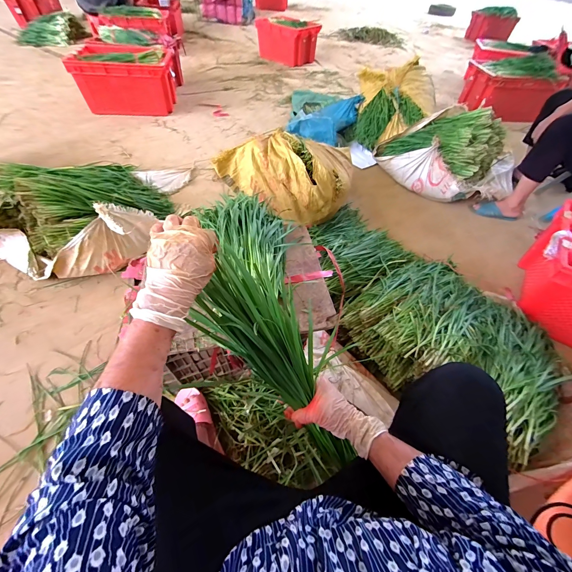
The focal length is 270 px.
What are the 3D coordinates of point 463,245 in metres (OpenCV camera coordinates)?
(0.905, -0.206, 1.353)

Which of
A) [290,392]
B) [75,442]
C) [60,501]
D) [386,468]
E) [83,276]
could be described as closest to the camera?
[60,501]

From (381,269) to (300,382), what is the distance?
73.1cm

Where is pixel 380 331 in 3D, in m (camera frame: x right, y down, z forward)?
(0.281, 0.134, 0.798)

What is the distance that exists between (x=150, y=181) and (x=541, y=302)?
185.7 centimetres

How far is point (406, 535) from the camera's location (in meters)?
0.263

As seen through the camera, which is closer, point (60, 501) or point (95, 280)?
point (60, 501)

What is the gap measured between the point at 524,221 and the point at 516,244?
0.514 ft

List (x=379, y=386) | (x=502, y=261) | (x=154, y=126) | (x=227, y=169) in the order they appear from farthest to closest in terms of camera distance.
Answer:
(x=154, y=126) → (x=502, y=261) → (x=227, y=169) → (x=379, y=386)

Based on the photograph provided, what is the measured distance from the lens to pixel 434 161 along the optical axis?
1.400 meters

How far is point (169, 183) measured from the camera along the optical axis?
148.6 centimetres

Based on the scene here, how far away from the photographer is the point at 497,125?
4.513ft

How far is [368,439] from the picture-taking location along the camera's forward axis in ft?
1.384

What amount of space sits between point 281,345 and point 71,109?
2.636 m

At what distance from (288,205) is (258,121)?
1.261 meters

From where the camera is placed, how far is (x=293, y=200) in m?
1.180

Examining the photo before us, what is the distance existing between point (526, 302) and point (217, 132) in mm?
2059

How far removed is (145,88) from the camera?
187.9cm

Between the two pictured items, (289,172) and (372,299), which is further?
(289,172)

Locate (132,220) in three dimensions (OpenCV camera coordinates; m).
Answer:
(-0.575, -0.247, 1.015)

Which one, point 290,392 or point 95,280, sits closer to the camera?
point 290,392

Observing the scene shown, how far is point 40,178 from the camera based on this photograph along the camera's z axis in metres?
0.970

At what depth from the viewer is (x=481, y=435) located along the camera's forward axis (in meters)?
0.419
